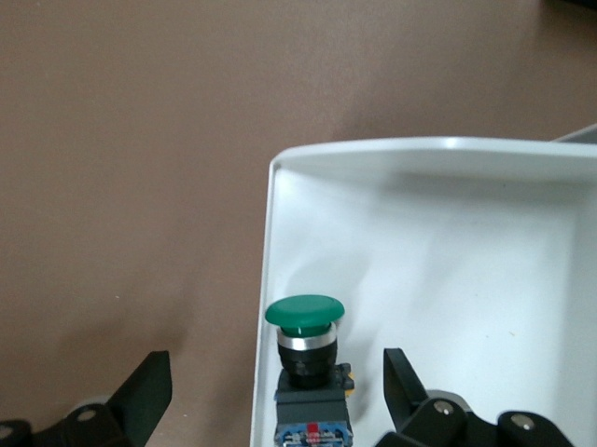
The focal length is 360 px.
The green-capped button sideways from the fingers: how far? Answer in a sentence. Answer: It comes to 1.2 centimetres to the right.
in my own camera frame should I move up or down so I'm pointing straight at the green-capped button
Tell me briefly. Answer: In the picture, up.
